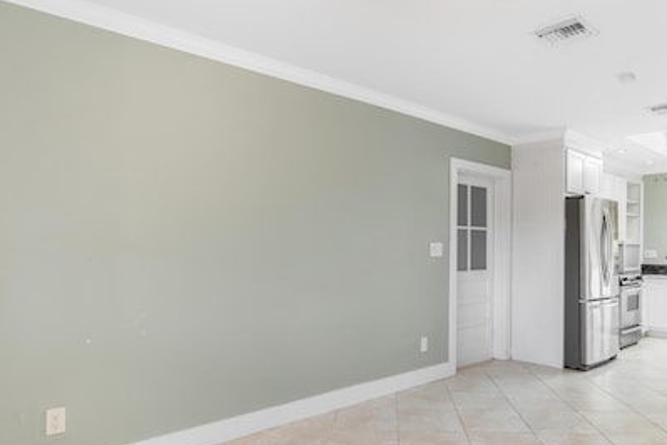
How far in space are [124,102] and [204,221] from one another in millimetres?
764

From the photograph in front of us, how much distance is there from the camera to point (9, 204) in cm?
233

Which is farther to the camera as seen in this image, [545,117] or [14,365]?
[545,117]

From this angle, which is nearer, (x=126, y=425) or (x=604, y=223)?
(x=126, y=425)

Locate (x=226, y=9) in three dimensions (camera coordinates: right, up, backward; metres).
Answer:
(-0.54, 1.11, -2.54)

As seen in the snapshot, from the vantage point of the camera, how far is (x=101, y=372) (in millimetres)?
2500

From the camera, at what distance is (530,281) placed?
4.74m

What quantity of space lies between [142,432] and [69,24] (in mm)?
2182

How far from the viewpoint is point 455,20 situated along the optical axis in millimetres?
2517

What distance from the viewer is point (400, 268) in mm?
3828

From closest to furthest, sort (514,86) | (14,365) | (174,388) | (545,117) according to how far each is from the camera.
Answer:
(14,365) → (174,388) → (514,86) → (545,117)

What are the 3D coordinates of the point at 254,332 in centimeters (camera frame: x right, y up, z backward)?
(-49, -72, -301)

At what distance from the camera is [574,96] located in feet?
11.8

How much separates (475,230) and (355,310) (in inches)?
76.6

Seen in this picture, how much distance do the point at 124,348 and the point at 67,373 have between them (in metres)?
0.27

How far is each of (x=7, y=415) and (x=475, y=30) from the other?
10.1 feet

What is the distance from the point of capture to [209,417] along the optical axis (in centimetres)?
282

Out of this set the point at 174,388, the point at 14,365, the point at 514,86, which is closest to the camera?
the point at 14,365

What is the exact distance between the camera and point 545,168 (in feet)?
15.5

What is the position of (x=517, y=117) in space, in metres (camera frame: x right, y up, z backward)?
(1.74, 0.97, -4.26)

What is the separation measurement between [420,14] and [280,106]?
1158 millimetres

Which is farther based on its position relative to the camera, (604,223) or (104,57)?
(604,223)

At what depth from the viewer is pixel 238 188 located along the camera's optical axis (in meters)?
3.01
